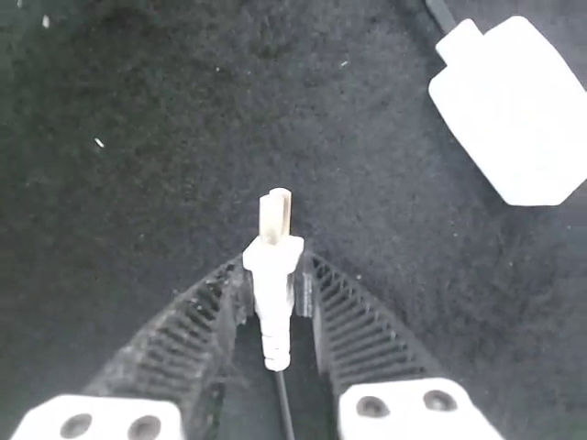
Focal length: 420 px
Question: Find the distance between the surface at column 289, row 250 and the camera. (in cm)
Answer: 11.8 cm

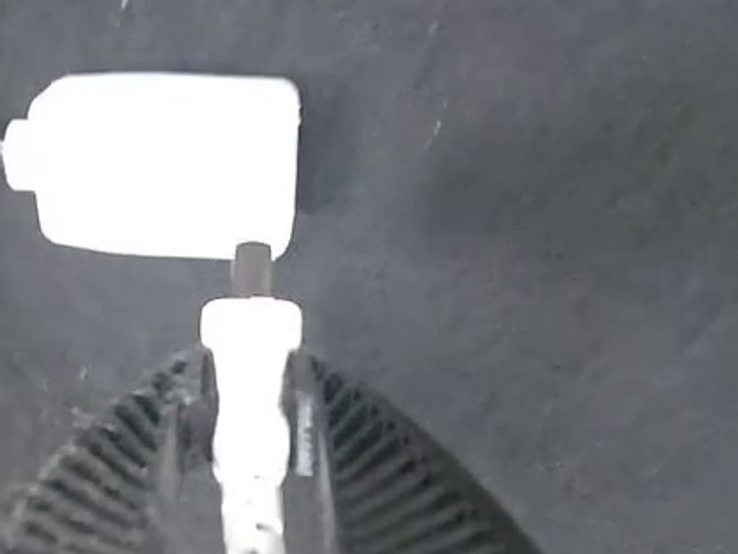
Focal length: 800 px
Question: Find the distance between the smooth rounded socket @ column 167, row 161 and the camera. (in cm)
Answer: 14.4 cm

